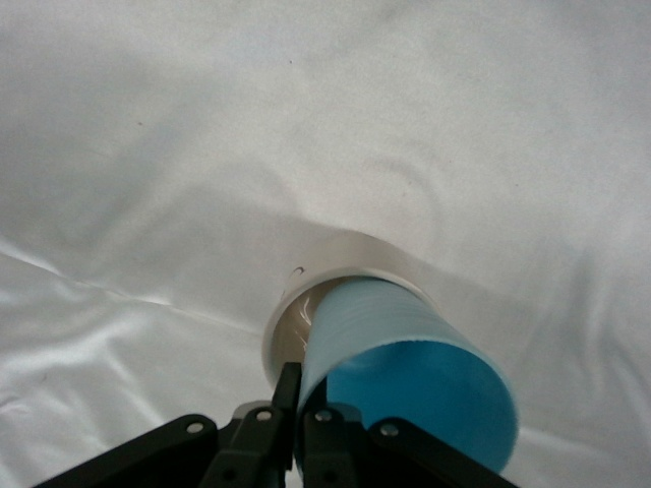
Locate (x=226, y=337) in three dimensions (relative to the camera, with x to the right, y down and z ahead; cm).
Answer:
(-7.5, 6.5, 28.7)

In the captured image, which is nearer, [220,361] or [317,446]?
[317,446]

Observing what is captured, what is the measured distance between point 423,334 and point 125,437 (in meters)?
0.291

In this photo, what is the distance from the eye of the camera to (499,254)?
0.264 m

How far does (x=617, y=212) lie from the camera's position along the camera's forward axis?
0.832 ft

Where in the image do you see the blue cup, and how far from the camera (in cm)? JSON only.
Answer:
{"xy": [407, 367], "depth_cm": 22.1}

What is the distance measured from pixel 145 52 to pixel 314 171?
123 millimetres

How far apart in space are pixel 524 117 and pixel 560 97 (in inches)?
0.92

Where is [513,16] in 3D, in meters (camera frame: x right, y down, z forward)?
(0.105, -0.133, 0.223)

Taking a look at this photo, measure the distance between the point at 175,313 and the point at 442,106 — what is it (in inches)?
8.98

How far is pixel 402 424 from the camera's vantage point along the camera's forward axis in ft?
0.365

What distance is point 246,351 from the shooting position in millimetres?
290

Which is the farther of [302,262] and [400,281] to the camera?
[302,262]

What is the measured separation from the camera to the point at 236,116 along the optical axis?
0.243 m

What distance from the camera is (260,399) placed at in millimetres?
302

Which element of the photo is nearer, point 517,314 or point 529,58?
point 529,58

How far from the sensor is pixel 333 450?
3.73 inches

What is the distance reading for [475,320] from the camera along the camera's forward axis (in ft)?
0.912
